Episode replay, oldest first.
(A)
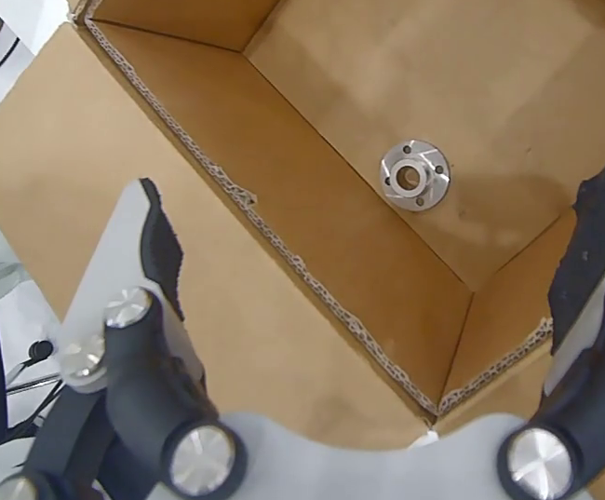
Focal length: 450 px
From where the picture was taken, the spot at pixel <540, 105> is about 28.2 cm away.
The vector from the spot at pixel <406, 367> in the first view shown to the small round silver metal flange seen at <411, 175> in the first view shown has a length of 16.2 cm.
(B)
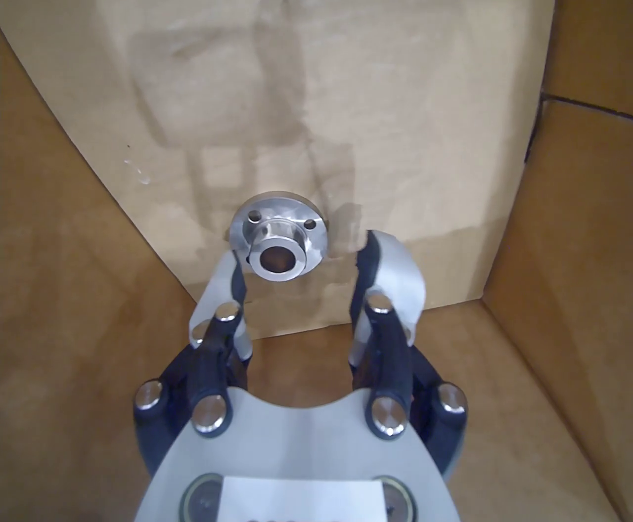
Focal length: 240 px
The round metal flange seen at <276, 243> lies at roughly 11.7 cm from the camera.
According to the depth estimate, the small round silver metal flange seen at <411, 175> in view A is 34.0 cm from the camera.
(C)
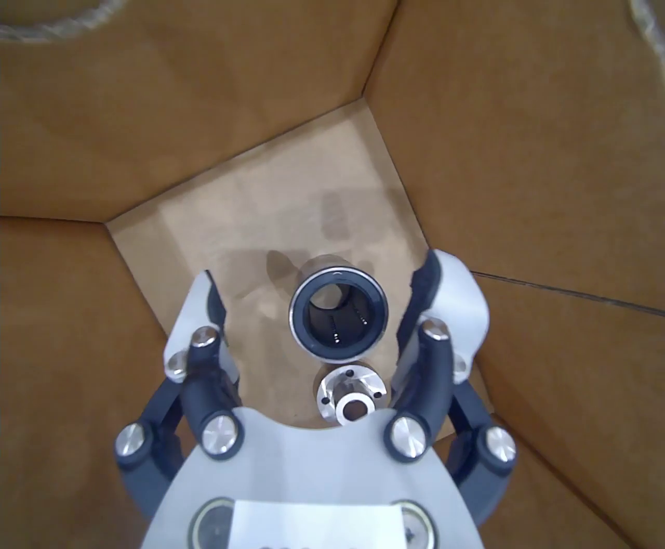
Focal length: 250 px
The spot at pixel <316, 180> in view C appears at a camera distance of 17.7 cm.
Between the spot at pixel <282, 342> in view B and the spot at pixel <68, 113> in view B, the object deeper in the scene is the spot at pixel <282, 342> in view B.
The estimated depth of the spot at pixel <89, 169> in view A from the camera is 26.9 cm.
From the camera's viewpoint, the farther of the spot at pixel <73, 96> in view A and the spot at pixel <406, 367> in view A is the spot at pixel <73, 96> in view A.
